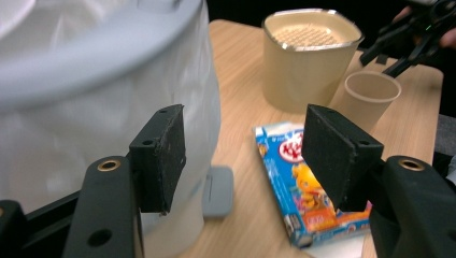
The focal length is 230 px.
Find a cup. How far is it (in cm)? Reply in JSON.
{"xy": [372, 89], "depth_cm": 36.7}
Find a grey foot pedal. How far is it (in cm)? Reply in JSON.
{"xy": [218, 187], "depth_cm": 29.2}
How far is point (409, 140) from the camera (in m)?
0.371
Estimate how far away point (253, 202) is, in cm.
30.9
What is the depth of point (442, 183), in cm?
5.8
